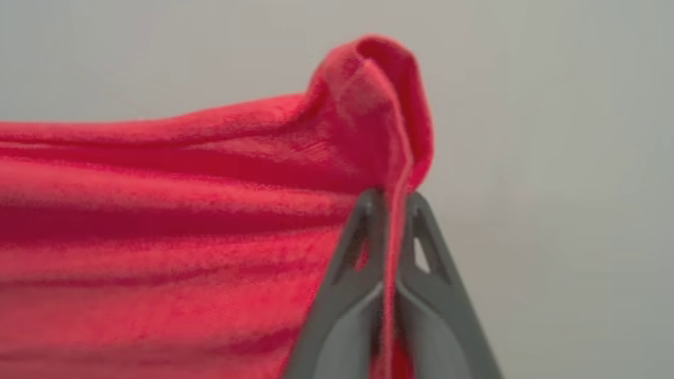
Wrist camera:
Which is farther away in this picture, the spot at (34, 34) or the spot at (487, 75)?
spot at (34, 34)
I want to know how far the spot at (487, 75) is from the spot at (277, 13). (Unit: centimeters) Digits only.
16.0
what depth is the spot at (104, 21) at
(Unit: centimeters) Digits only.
40.3
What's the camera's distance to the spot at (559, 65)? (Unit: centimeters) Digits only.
32.0
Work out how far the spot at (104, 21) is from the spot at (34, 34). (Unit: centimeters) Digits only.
6.2
